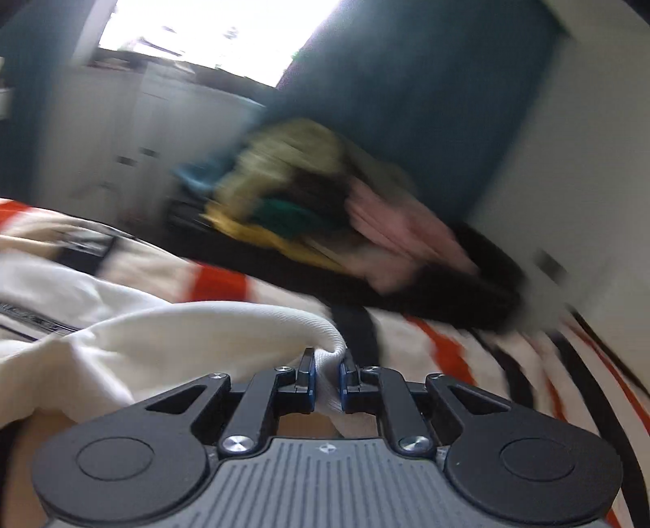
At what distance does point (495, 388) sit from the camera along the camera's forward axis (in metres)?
0.49

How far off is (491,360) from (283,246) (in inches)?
28.60

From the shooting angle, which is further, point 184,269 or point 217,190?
point 217,190

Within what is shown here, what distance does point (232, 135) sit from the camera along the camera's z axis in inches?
48.40

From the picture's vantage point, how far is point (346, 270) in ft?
3.46

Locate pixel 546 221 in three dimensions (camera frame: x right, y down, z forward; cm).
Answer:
(112.9, -32.3, 126.7)

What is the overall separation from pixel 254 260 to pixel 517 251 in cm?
135.0

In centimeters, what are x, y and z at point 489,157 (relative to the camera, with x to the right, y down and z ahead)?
(96.1, -75.8, 153.1)

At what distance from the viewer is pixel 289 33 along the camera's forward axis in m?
1.11

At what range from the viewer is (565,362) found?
68.0 cm

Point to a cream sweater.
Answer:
(175, 345)

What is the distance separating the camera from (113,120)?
990 mm

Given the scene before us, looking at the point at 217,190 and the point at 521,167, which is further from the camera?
the point at 521,167

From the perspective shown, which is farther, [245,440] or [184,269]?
[184,269]

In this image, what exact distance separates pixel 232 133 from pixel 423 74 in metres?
0.98

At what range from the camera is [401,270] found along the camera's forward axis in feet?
3.44

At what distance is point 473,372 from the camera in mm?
499

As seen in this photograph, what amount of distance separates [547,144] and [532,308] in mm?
957
